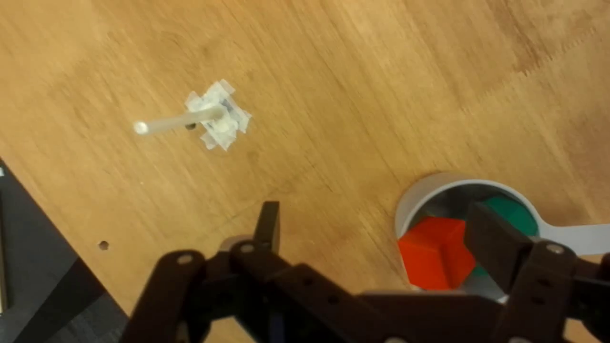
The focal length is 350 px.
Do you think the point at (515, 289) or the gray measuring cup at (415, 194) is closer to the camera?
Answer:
the point at (515, 289)
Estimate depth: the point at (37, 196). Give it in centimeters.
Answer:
about 29.5 centimeters
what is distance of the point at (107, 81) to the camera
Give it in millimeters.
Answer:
about 271 millimeters
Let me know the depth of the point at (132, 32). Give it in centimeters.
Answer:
about 26.3 centimeters
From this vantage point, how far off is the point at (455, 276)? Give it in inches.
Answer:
about 7.6 inches
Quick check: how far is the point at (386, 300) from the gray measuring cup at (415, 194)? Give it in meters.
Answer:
about 0.163 meters
